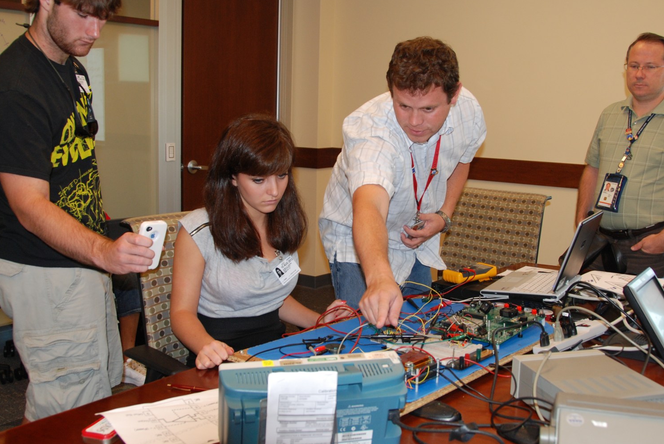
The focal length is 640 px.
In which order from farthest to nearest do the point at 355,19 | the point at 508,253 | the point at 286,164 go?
the point at 355,19 > the point at 508,253 > the point at 286,164

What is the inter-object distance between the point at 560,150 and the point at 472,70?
822 mm

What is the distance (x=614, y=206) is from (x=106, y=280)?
7.61ft

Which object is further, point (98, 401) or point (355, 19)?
point (355, 19)

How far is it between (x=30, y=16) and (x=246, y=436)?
3.11 meters

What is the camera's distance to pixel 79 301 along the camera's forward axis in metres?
1.79

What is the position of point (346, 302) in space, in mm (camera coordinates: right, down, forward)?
(50, 270, 2171)

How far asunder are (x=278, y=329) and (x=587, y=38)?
2.98 meters

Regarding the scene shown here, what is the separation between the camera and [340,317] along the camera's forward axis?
1826 mm

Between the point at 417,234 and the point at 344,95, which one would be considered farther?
the point at 344,95

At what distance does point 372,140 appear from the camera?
2000 mm

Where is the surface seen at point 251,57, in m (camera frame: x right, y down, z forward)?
(-0.59, -1.21, 4.71)

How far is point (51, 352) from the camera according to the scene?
1.75m

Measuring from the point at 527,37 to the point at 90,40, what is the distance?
10.3 feet

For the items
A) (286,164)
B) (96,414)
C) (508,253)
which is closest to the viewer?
(96,414)

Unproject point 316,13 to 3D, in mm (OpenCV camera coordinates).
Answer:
(-117, -1617, 4969)

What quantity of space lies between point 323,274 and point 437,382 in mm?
3846

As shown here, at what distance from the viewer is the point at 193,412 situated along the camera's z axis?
1252 mm

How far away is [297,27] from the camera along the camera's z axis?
16.2 feet

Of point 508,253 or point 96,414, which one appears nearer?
point 96,414

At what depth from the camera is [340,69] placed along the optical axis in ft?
16.7

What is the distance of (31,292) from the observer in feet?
5.67

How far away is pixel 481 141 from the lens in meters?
2.40
